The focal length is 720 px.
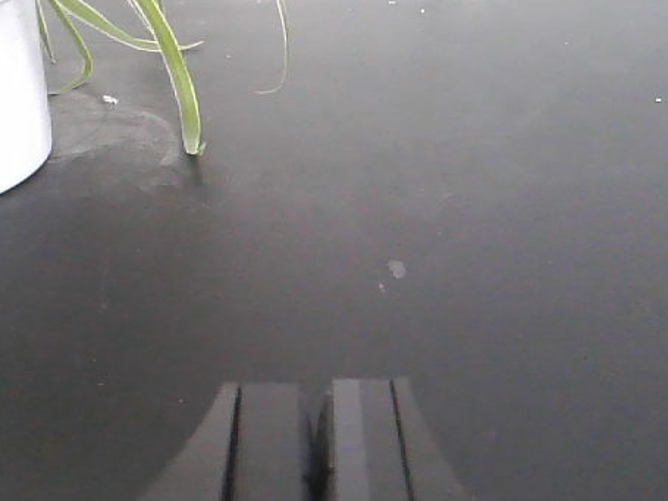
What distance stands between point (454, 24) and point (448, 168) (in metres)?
0.265

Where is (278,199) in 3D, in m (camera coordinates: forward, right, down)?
(0.420, -0.033, -0.030)

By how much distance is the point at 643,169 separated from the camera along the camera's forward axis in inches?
17.28

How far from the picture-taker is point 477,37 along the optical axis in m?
0.628

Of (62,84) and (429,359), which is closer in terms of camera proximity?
(429,359)

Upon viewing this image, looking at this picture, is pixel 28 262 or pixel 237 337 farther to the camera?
pixel 28 262

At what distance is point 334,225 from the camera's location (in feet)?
1.300

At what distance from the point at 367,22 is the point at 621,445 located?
489 mm

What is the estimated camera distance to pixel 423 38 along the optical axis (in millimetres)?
631

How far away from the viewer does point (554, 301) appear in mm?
341

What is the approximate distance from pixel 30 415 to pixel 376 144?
0.891 feet

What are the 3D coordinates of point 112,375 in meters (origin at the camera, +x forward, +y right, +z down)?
(0.306, -0.094, 0.053)

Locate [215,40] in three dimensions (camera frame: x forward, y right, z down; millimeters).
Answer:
(637, -105, -186)

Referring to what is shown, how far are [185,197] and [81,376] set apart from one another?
5.73 inches

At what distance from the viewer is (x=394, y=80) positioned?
55.9 centimetres

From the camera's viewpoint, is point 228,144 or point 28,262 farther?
point 228,144

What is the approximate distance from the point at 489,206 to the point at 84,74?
1.138 ft

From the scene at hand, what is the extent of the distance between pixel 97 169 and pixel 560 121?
30.5 cm

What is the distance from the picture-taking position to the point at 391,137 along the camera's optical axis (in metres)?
0.481

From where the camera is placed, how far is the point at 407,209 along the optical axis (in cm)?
40.9

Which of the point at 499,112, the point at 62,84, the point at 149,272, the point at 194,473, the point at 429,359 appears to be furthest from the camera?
the point at 62,84

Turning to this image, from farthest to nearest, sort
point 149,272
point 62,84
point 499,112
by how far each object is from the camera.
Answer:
point 62,84 > point 499,112 > point 149,272

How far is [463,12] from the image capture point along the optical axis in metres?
0.685
